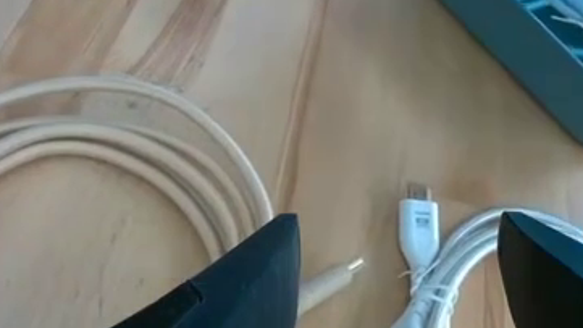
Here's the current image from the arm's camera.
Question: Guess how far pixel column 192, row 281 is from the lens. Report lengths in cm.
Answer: I'd say 7.8 cm.

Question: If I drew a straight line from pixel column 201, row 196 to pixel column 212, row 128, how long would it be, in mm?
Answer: That's roughly 31 mm.

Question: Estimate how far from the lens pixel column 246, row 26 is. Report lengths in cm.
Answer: Pixel column 246, row 26 sits about 29.6 cm away.

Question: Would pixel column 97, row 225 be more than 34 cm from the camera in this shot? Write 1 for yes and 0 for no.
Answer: 0

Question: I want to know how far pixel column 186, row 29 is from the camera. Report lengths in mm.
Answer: About 286 mm from the camera.

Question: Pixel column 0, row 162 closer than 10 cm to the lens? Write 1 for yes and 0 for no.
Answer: 0

